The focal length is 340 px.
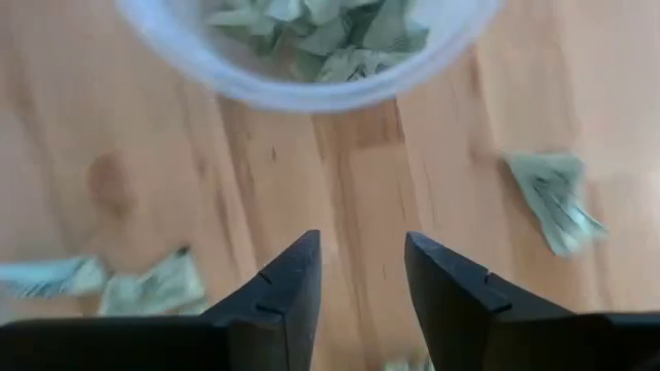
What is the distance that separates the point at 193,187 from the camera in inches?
6.69

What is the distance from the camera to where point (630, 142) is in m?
0.170

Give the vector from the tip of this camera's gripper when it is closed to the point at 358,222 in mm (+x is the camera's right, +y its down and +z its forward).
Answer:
(1, 0, 63)

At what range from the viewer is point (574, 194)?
6.75 inches

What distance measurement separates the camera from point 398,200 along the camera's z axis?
0.562ft

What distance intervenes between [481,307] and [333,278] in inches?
4.68

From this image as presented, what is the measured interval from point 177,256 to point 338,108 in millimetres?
111

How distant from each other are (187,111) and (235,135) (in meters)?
0.027

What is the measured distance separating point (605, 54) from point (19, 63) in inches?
11.55

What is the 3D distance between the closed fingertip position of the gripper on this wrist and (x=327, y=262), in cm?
6.9

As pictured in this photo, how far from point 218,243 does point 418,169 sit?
0.110 meters

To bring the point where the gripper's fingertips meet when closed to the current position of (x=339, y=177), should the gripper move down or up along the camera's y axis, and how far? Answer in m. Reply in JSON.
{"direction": "up", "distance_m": 0.023}

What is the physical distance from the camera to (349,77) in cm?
16.3

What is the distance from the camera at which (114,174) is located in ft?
0.554

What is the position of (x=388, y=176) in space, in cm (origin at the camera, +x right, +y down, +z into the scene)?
(2.6, -0.5, 17.0)

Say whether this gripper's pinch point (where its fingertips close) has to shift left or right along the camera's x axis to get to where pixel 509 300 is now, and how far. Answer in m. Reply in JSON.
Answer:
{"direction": "right", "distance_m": 0.022}

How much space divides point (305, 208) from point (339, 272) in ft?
0.124

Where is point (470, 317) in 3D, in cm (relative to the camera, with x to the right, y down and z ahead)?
(2.6, 2.6, 6.5)

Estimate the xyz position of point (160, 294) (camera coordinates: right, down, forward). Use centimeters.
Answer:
(-9.0, 5.5, 17.0)

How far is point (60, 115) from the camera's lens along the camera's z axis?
0.546 feet

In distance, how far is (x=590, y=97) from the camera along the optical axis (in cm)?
16.8

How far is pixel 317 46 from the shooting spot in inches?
6.42
